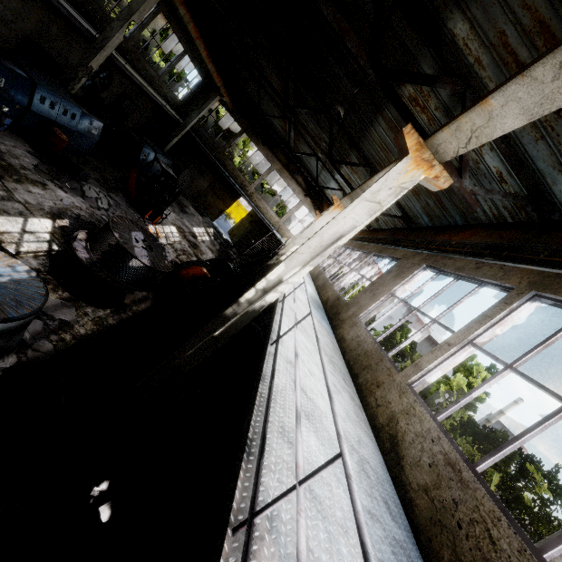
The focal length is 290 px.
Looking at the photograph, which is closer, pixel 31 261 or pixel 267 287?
pixel 267 287

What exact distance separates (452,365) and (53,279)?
898cm

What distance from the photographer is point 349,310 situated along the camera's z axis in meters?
10.2

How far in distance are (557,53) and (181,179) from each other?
22.1 meters

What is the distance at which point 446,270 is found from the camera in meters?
7.63

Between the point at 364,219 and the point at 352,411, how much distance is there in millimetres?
3240

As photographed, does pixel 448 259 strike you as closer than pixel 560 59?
No

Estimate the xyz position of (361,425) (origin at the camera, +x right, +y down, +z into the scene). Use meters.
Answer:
(1.27, 2.26, 4.51)

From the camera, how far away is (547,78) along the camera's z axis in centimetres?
260

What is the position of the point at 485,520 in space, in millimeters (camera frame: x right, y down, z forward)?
(2009, 2348, 2795)

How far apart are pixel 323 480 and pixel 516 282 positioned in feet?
17.0

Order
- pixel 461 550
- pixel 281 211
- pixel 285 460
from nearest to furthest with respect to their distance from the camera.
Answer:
pixel 285 460 < pixel 461 550 < pixel 281 211

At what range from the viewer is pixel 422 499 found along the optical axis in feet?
11.0

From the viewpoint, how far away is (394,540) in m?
2.68

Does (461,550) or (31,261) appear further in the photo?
(31,261)

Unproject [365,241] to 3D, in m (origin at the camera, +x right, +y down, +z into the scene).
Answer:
(5.18, -2.41, 17.56)

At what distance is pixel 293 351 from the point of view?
4274mm

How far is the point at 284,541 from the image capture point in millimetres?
1578

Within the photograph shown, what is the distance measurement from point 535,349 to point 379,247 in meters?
11.0

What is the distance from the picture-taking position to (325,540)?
6.14ft

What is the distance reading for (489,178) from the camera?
22.5ft

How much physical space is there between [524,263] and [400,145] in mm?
3238

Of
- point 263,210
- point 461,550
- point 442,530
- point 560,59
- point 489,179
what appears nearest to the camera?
point 560,59
